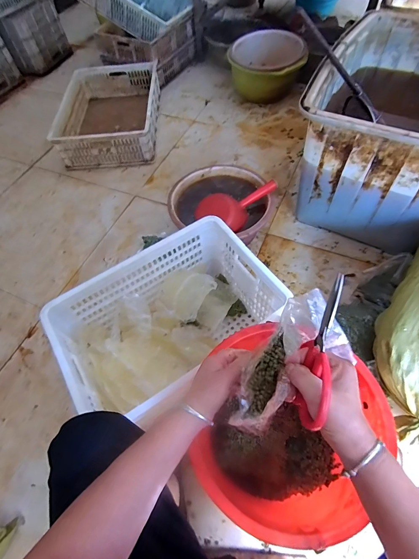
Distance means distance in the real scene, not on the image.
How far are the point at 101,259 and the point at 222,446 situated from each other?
0.796 metres

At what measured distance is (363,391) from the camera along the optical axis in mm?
565

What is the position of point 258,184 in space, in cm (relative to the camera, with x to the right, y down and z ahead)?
(18.0, -34.9, 110.4)

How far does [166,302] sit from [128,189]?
2.401 feet

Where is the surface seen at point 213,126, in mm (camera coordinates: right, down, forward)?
(18, -789, 1551)

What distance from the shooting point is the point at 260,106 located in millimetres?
1609

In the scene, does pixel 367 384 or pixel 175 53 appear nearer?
pixel 367 384

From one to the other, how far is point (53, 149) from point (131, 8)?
96.3cm

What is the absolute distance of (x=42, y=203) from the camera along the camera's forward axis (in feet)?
4.365

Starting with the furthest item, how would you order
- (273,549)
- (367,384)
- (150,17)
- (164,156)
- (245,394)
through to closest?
(150,17) > (164,156) > (273,549) > (367,384) > (245,394)

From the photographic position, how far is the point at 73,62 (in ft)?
7.114

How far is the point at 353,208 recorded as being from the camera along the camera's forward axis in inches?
37.80

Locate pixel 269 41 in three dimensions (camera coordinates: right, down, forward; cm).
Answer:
(31.7, -125.0, 157.9)

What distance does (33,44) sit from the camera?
6.420 ft

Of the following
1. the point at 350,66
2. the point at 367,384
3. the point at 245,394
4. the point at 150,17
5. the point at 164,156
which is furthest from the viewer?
the point at 150,17

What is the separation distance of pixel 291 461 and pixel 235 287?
499 millimetres

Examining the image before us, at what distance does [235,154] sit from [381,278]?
86.7cm

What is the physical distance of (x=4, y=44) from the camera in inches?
72.85

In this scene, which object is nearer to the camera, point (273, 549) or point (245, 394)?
point (245, 394)

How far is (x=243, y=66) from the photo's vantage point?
1576 mm

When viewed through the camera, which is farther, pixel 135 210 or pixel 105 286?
pixel 135 210

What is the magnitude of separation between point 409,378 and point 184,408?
1.844 ft

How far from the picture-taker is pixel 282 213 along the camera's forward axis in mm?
1195
